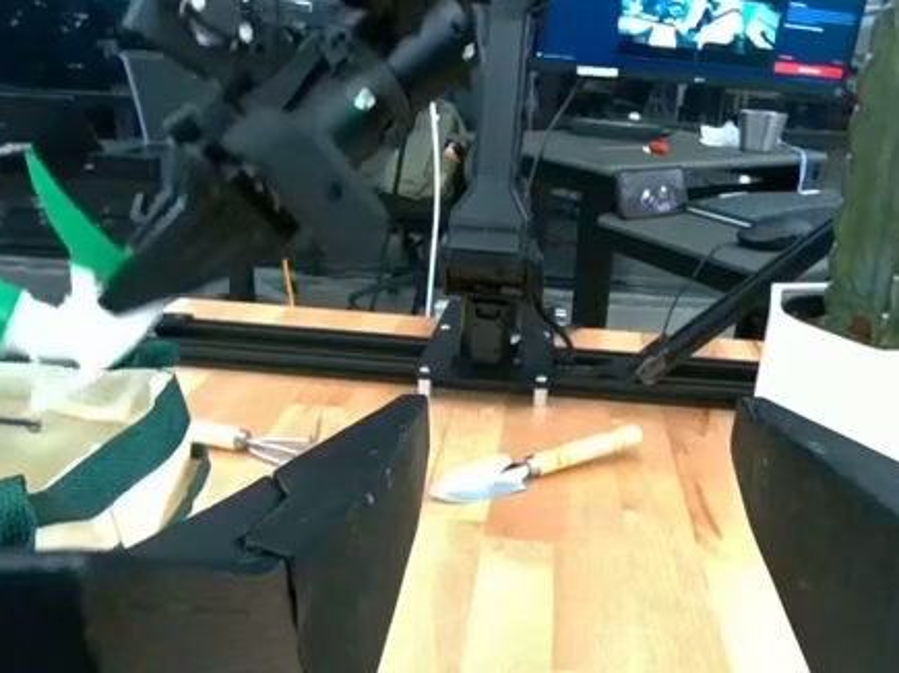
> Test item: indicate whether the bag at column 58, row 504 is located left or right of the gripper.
Hmm, left.
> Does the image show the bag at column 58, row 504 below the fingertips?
Yes.
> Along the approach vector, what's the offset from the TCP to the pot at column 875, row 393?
About 29.7 centimeters along the axis.
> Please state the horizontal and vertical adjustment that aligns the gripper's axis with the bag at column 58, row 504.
You'd move 16.5 centimeters to the left and 8.4 centimeters down.
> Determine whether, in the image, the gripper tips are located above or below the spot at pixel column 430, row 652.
The gripper tips appear above the spot at pixel column 430, row 652 in the image.
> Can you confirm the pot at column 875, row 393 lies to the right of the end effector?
yes
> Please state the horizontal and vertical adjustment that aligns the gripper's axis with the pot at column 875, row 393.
The alignment correction needed for the pot at column 875, row 393 in the gripper's own frame is 22.5 centimeters to the right and 14.7 centimeters down.
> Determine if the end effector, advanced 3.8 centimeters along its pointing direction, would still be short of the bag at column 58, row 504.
yes
